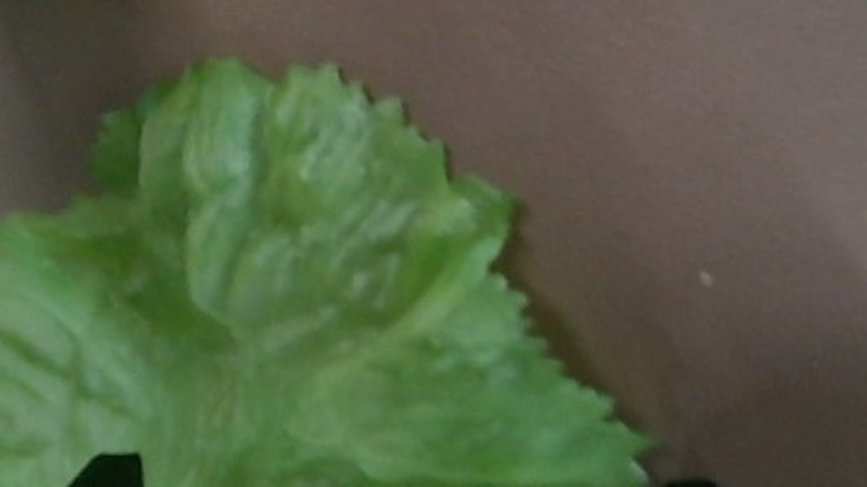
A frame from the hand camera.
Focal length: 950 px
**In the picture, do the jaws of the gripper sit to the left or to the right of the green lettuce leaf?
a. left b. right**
b. right

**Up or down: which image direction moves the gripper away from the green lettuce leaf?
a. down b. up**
a. down

